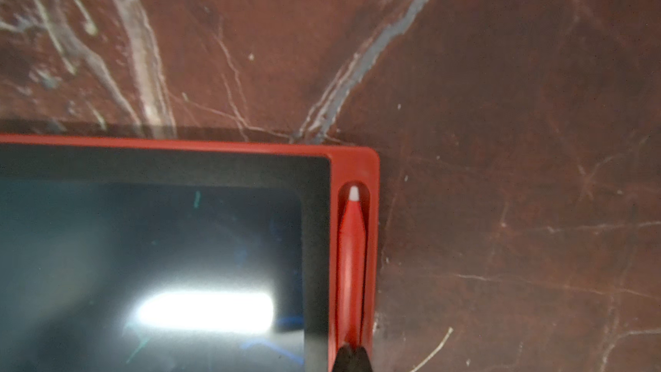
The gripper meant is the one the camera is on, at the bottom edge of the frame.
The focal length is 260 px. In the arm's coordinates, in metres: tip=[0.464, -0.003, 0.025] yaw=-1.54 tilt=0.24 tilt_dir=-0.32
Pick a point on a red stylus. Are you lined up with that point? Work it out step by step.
Red stylus: pixel (351, 265)
Where the gripper would land: (349, 343)
Error right in the picture ≈ -0.001 m
Error up in the picture ≈ 0.036 m
Picture right, in the arm's axes = (cos(yaw), sin(yaw)) = (cos(-1.54), sin(-1.54)) = (0.031, -1.000)
Picture up, in the arm's axes = (-sin(yaw), cos(yaw)) = (1.000, 0.031)
Move = error right × picture right + error up × picture up = -0.001 × (0.031, -1.000) + 0.036 × (1.000, 0.031) = (0.036, 0.002) m
New position = tip + move = (0.464, -0.003) + (0.036, 0.002) = (0.500, -0.001) m
Distance to move = √(0.036² + 0.002²) = 0.036 m
Lined up (within 0.02 m)? 0.036 ≥ 0.02, so no
